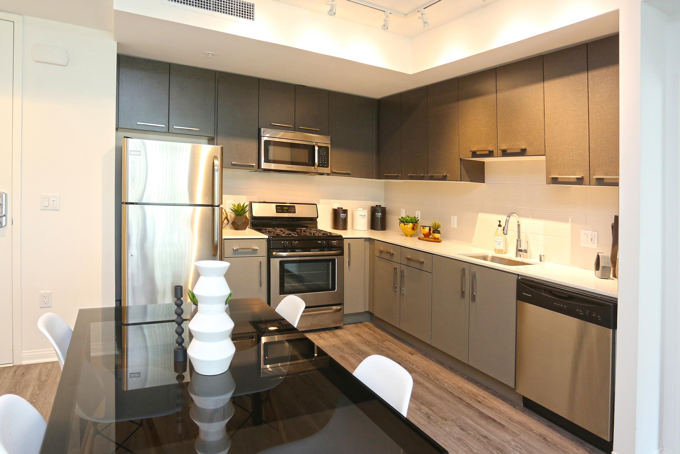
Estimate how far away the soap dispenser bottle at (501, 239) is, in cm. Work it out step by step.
Edges: (500, 220), (500, 253)
True size ~ 26.5 cm
Size in the image = 253 - 220 = 33 px
Focal length ~ 430 px
Distance from the camera = focal length * true size / size in the image = 430 * 26.5 / 33 = 345.3 cm
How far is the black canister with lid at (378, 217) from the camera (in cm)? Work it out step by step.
Edges: (378, 204), (378, 230)
True size ~ 29.5 cm
Size in the image = 230 - 204 = 26 px
Distance from the camera = focal length * true size / size in the image = 430 * 29.5 / 26 = 487.9 cm
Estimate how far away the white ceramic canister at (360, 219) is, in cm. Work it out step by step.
Edges: (360, 208), (360, 230)
True size ~ 24.5 cm
Size in the image = 230 - 208 = 22 px
Distance from the camera = focal length * true size / size in the image = 430 * 24.5 / 22 = 478.9 cm
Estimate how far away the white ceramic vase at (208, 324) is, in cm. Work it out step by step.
Edges: (211, 260), (211, 375)
True size ~ 37.0 cm
Size in the image = 375 - 260 = 115 px
Distance from the camera = focal length * true size / size in the image = 430 * 37.0 / 115 = 138.3 cm
